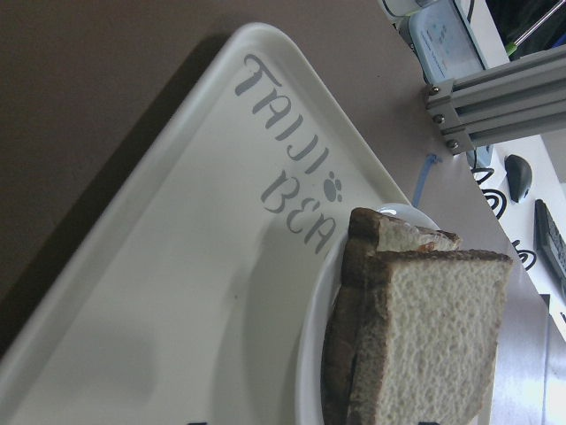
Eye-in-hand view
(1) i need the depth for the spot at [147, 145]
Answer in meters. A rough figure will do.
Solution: 0.17 m
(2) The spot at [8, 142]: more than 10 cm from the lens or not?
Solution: Yes
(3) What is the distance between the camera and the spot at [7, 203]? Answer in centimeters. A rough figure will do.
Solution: 13 cm
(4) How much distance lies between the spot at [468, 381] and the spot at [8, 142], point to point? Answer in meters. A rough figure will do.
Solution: 0.24 m
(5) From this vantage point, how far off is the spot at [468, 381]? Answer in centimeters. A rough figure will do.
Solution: 22 cm
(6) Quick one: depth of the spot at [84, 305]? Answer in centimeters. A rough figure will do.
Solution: 15 cm
